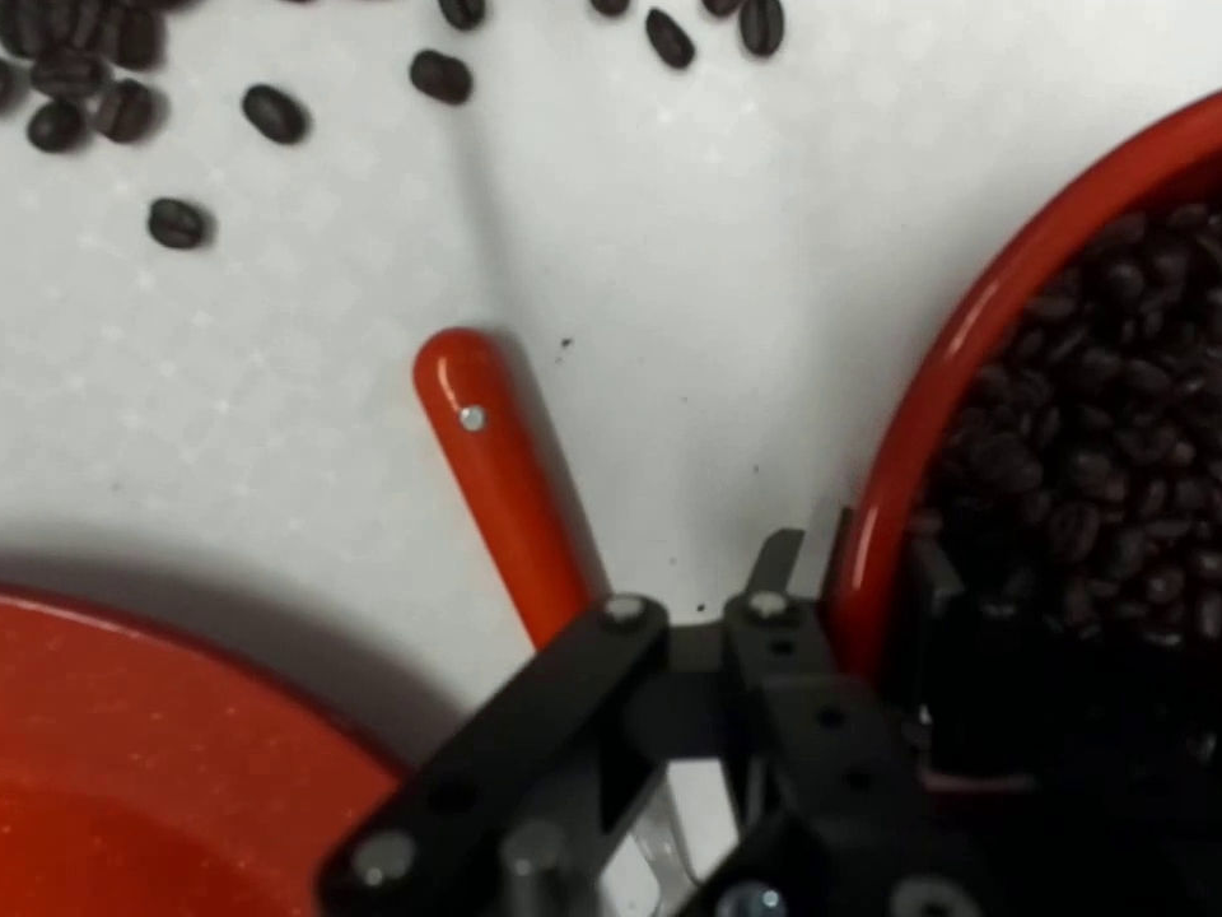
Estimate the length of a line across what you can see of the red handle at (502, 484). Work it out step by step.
Actual size ~ 1.5 cm
Edge pixels: (467, 500), (541, 467)
Apparent size = sqrt((541 - 467)**2 + (500 - 467)**2) = 81 px
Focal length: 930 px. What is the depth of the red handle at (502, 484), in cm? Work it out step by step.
Depth = focal length * actual size / apparent size = 930 * 1.5 / 81 = 17.2 cm
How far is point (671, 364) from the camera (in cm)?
18.6
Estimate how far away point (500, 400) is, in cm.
17.3
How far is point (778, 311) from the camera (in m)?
0.186
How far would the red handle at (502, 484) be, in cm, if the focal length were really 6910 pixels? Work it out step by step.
Depth = focal length * actual size / apparent size = 6910 * 1.5 / 81 = 128.0 cm
